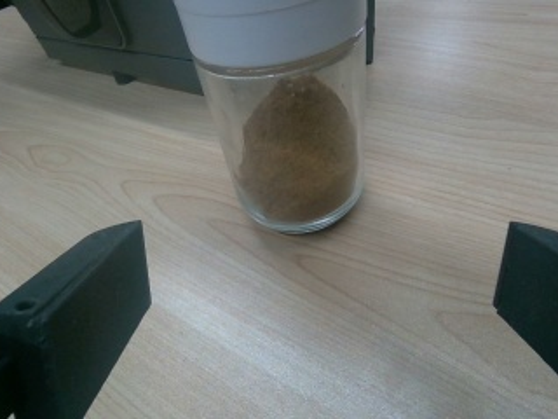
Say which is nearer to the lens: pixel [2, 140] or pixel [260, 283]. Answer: pixel [260, 283]
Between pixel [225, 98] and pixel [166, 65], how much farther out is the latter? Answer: 145 mm
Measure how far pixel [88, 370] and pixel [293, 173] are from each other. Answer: 87 mm
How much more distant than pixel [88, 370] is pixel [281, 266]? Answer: 83 mm
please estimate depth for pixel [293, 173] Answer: 134 mm
